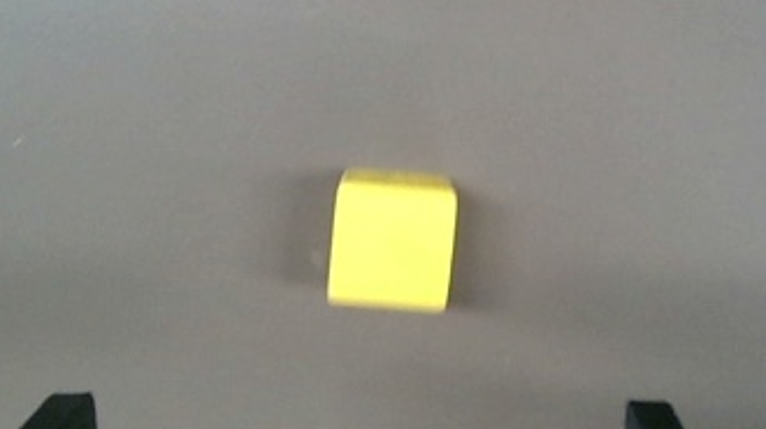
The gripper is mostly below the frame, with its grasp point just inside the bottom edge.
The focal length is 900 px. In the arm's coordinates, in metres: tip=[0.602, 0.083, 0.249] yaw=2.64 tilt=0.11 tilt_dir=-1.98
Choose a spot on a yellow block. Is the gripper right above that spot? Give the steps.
Yellow block: pixel (393, 219)
Going straight down, the gripper lands at: (403, 238)
Error right in the picture ≈ -0.004 m
Error up in the picture ≈ 0.009 m
Picture right, in the arm's axes = (cos(yaw), sin(yaw)) = (cos(2.64), sin(2.64)) = (-0.877, 0.481)
Picture up, in the arm's axes = (-sin(yaw), cos(yaw)) = (-0.481, -0.877)
Move = error right * picture right + error up * picture up = -0.004 * (-0.877, 0.481) + 0.009 * (-0.481, -0.877) = (-0.001, -0.010) m
Goal = tip + move = (0.602, 0.083) + (-0.001, -0.010) = (0.601, 0.073) m
Distance to move = sqrt((-0.001)^2 + (-0.010)^2) = 0.010 m
Lined up (within 0.02 m)? 0.010 < 0.02, so yes
